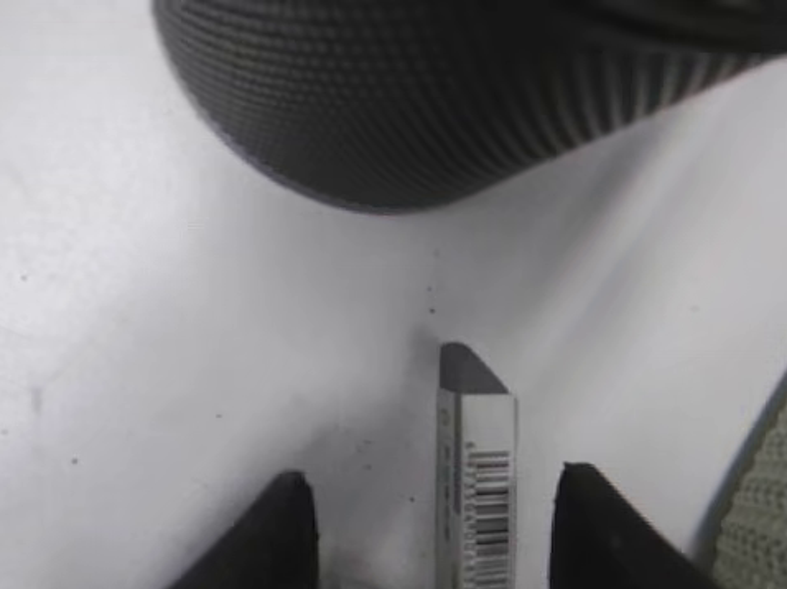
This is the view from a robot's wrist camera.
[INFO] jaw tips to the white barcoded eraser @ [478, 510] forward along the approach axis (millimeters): 19
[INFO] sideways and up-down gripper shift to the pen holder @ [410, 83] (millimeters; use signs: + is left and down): 3, -66
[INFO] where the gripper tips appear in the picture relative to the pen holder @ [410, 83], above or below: below
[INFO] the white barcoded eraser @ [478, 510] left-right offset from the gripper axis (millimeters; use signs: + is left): -7
